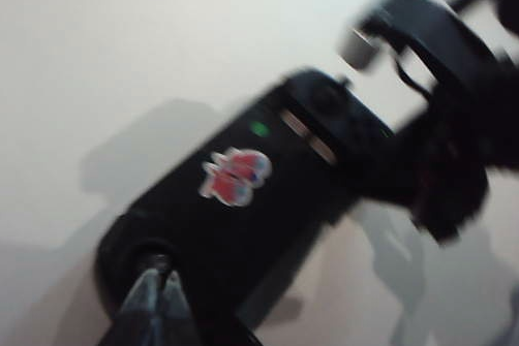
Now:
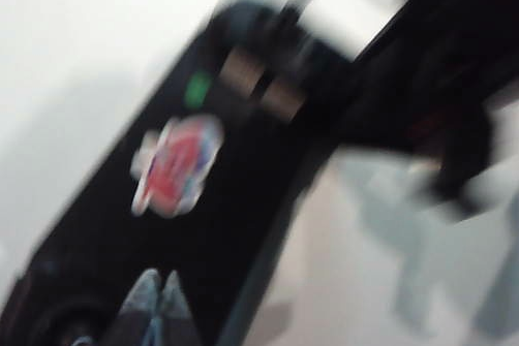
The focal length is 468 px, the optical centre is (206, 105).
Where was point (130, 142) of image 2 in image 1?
[208, 151]
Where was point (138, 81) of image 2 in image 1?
[219, 114]
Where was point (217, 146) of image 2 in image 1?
[267, 171]
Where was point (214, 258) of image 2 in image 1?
[250, 245]
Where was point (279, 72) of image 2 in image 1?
[322, 129]
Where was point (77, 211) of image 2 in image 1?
[164, 186]
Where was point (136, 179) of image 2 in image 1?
[207, 175]
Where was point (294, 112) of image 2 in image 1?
[329, 160]
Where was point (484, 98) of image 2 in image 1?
moved
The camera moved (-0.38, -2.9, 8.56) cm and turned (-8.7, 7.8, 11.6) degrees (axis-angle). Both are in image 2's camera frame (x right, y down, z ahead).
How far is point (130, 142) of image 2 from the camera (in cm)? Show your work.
Same point in image 1: (208, 151)
Lens distortion: small
With the camera's turn undone = (208, 151) rotated by (8.7, -7.8, -11.6) degrees = (146, 85)
Shift in y = 85 - 142 = -57 px
Pixels from centre = 85 - 105 = -20 px
Depth = (focal length * move down - pixels from centre * move ahead) / shift = (468 * (-2.9) - (-20) * 8.56) / (-57) = (-1357.2 - (-171.2)) / (-57) = -1186 / (-57) = 20.8 cm
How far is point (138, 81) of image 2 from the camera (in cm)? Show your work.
Same point in image 1: (219, 114)
Lens distortion: small
With the camera's turn undone = (219, 114) rotated by (8.7, -7.8, -11.6) degrees = (150, 46)
Shift in y = 46 - 81 = -35 px
Pixels from centre = 46 - 105 = -59 px
Depth = (focal length * move down - pixels from centre * move ahead) / shift = (468 * (-2.9) - (-59) * 8.56) / (-35) = (-1357.2 - (-505.04)) / (-35) = -852.16 / (-35) = 24.3 cm
